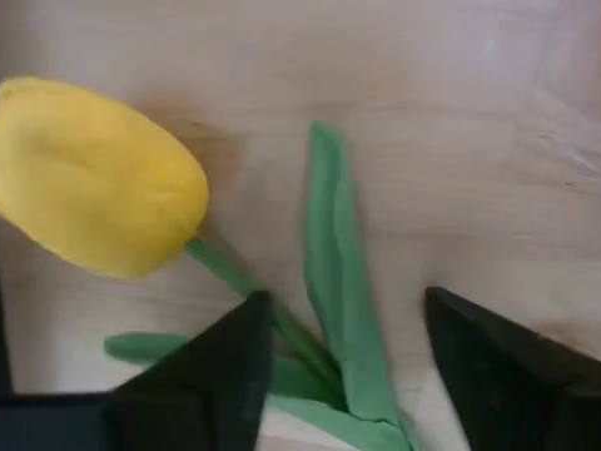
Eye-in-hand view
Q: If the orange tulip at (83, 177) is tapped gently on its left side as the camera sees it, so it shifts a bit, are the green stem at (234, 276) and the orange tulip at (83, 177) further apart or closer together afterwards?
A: Closer together
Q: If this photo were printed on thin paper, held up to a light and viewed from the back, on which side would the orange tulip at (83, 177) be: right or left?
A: Right
